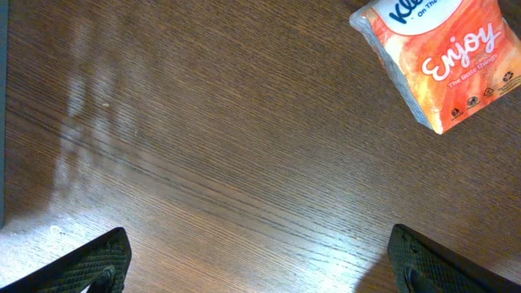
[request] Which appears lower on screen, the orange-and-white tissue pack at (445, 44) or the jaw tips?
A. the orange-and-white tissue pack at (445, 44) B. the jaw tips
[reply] B. the jaw tips
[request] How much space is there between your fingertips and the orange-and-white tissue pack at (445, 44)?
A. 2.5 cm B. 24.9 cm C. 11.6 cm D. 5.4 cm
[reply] C. 11.6 cm
